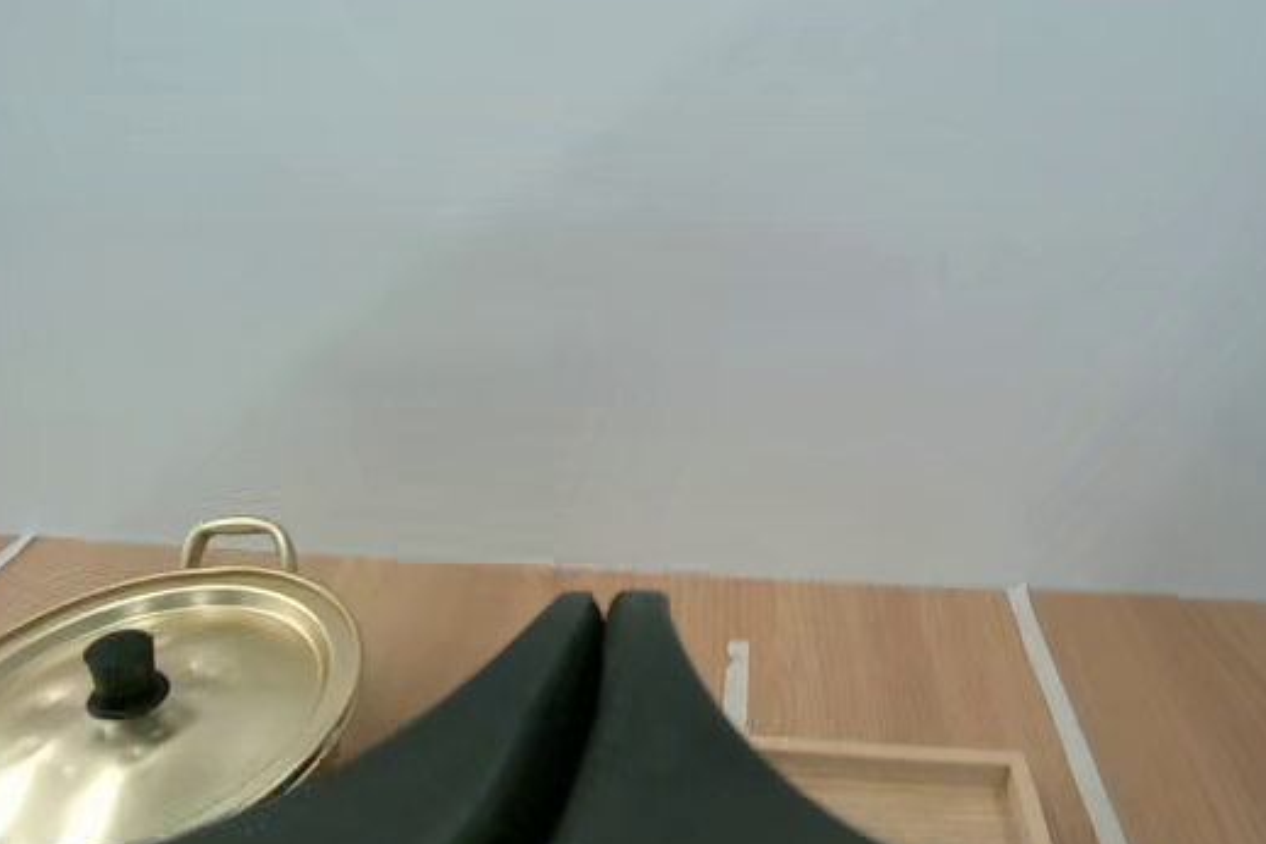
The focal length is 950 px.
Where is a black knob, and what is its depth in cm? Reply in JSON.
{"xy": [120, 659], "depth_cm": 35.4}
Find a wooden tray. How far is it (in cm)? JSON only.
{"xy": [957, 808], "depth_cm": 40.7}
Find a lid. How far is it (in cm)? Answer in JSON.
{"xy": [142, 711], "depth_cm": 35.8}
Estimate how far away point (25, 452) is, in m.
0.56
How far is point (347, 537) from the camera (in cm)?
57.7
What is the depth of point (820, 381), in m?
0.51
